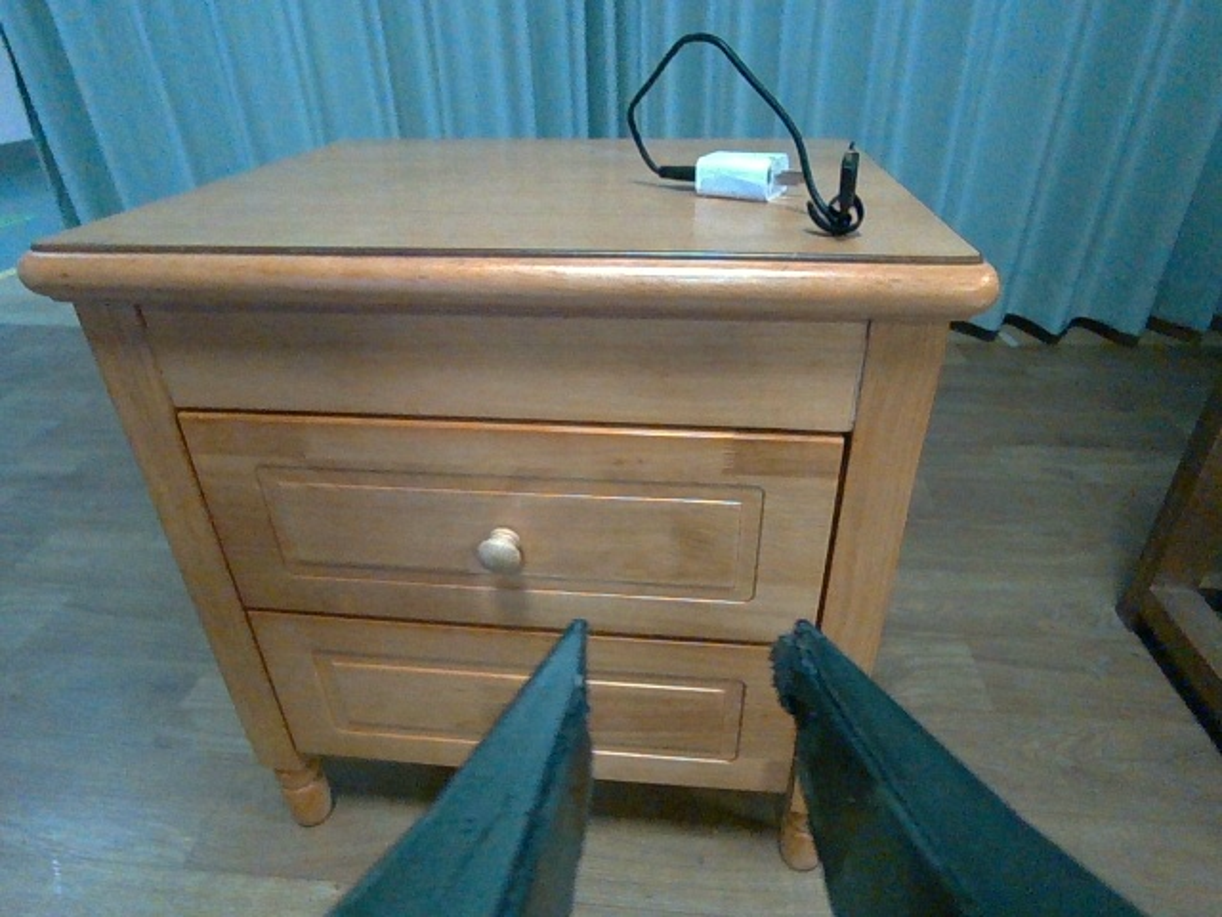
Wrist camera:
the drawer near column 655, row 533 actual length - 363 millimetres
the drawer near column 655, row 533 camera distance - 429 millimetres
